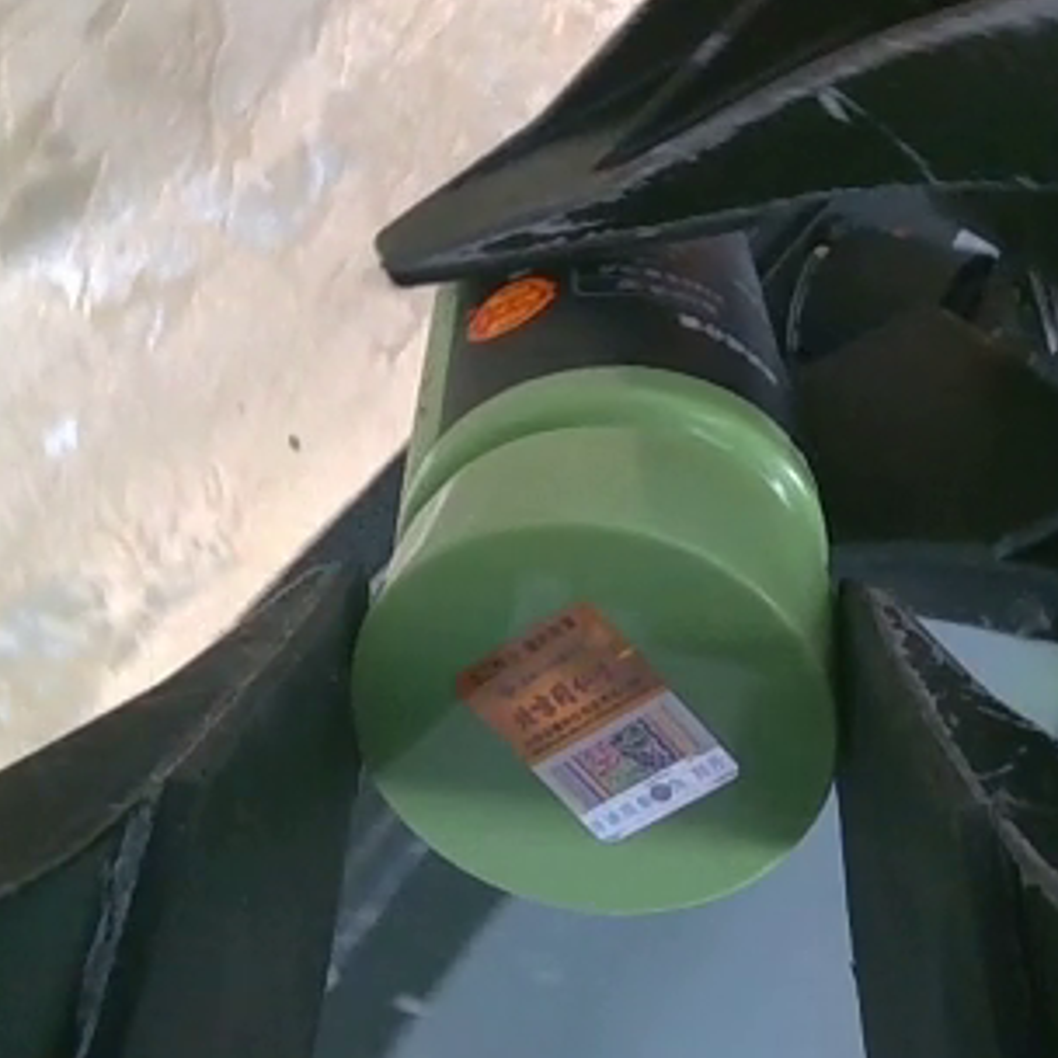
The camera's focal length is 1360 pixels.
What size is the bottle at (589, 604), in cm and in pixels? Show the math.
Physical size ≈ 7.4 cm
Edge pixels: (580, 266), (599, 910)
Apparent size = √((599 - 580)² + (910 - 266)²) = 644 px
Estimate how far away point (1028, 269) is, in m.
0.193
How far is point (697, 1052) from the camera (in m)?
0.551
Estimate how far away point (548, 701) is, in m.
0.131
